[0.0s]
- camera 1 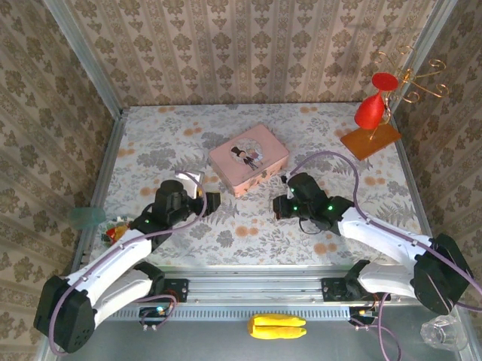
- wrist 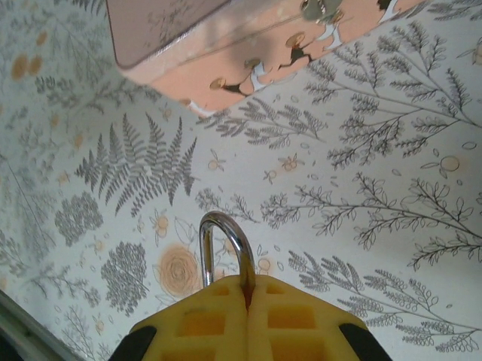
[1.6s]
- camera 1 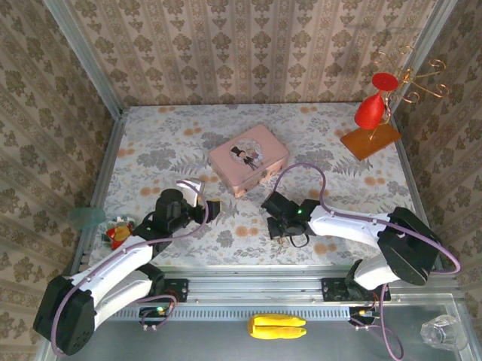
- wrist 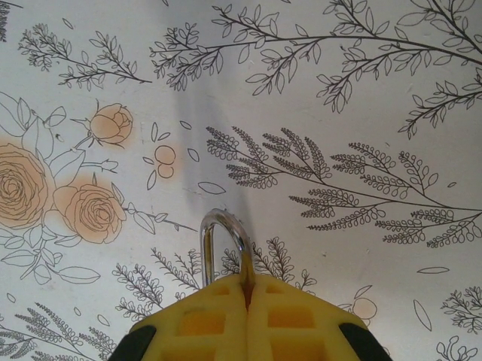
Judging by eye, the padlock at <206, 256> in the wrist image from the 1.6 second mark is 12.1 centimeters from the camera.
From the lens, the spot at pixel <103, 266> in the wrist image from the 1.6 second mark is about 12.9 centimeters away.
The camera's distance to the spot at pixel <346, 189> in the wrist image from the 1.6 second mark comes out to 11.1 centimeters.
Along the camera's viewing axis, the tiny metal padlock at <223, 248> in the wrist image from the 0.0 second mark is 22.2 centimeters out.
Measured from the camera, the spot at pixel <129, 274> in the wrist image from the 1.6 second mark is 12.8 centimeters away.
